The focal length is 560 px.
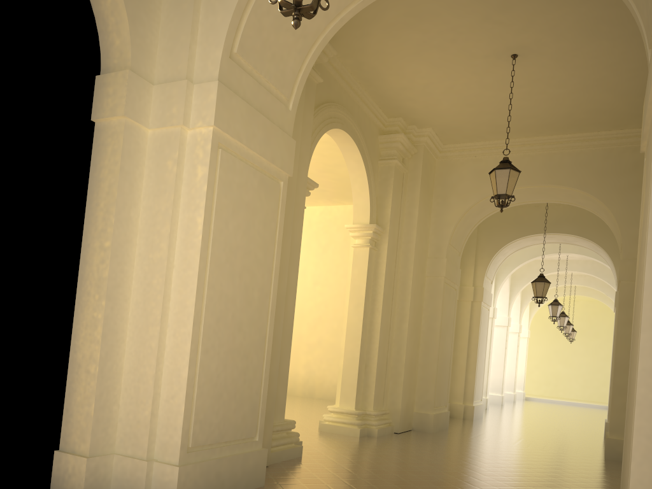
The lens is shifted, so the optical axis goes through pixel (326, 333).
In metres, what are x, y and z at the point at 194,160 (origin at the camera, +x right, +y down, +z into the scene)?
(-1.25, -1.64, 5.28)

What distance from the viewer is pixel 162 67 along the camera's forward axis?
542cm

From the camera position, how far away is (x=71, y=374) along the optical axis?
17.2 ft

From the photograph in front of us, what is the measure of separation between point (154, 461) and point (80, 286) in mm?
1788

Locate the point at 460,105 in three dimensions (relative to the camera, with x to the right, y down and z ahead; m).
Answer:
(2.61, -4.42, 10.80)

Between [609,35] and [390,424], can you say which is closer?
[609,35]

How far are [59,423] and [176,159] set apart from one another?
8.88 ft

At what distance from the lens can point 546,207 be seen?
16.2 m

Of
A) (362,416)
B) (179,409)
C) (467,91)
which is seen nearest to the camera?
(179,409)

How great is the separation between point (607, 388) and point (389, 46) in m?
31.8

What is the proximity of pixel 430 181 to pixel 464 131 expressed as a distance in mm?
1326

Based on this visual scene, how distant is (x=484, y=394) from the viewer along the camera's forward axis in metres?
21.6

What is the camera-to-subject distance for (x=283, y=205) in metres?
6.40

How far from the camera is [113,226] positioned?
5131 mm

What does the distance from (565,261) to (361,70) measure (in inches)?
691

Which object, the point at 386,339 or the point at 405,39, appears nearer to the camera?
the point at 405,39

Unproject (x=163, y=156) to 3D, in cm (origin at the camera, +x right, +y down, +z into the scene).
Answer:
(-155, -168, 532)

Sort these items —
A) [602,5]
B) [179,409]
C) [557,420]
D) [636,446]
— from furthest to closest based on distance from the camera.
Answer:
[557,420], [602,5], [179,409], [636,446]

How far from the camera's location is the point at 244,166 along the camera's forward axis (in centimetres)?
570

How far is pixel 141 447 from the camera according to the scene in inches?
204

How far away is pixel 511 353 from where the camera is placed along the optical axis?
28.7 metres

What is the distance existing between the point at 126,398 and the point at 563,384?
1390 inches

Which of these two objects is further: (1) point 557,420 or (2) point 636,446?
(1) point 557,420
